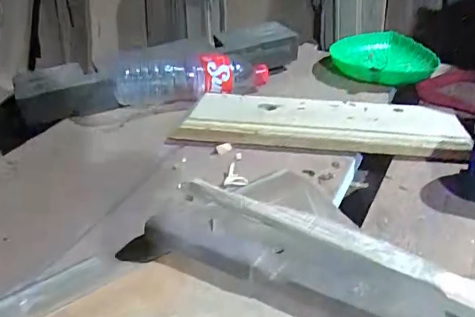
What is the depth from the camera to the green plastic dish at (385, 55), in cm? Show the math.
Opposite edges: (330, 58), (439, 58)
Physical size across the view: about 18.9 cm
Apparent size = 439 - 330 = 109 px
Focal length: about 470 px
Depth = focal length * physical size / apparent size = 470 * 18.9 / 109 = 81.5 cm
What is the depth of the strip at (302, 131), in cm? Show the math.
Opposite edges: (182, 121), (473, 140)
Physical size across the view: about 38.5 cm
Apparent size = sqrt((473 - 182)^2 + (140 - 121)^2) = 292 px
Depth = focal length * physical size / apparent size = 470 * 38.5 / 292 = 62.0 cm
